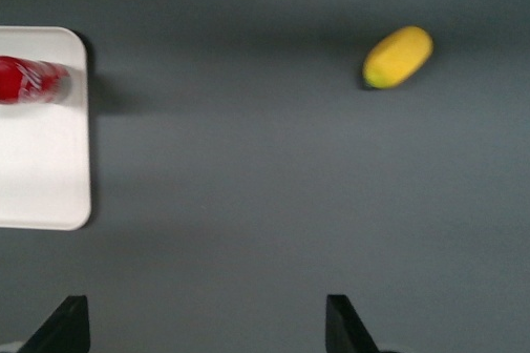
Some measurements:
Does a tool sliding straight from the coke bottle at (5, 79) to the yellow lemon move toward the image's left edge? no
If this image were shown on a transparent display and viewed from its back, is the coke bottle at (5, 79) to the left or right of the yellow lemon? right
